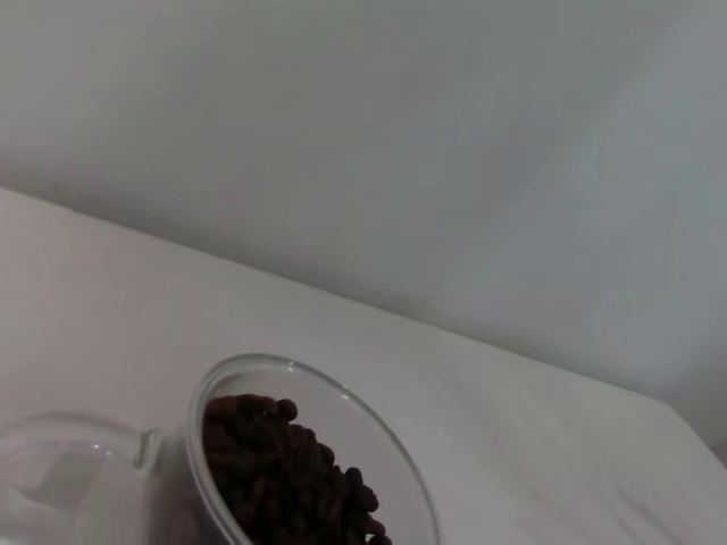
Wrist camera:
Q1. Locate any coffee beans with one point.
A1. (284,478)

